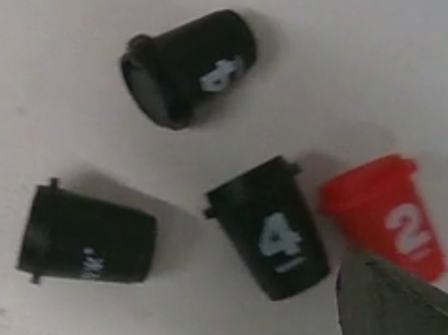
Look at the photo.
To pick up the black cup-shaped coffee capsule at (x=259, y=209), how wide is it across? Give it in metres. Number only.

0.027

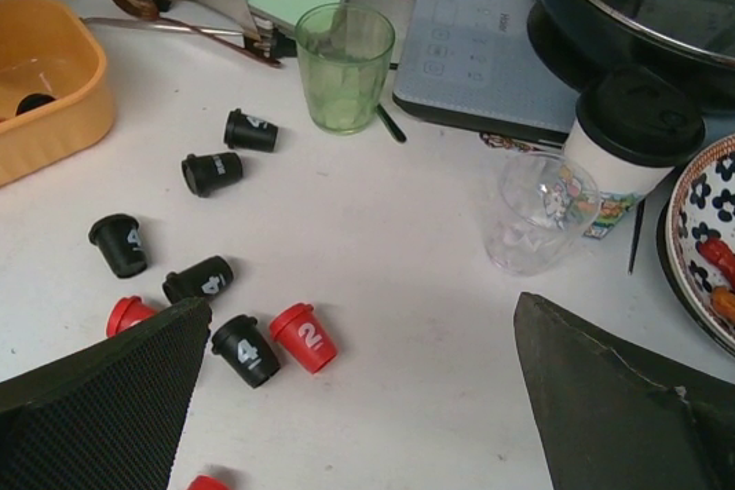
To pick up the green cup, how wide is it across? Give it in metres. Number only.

0.071

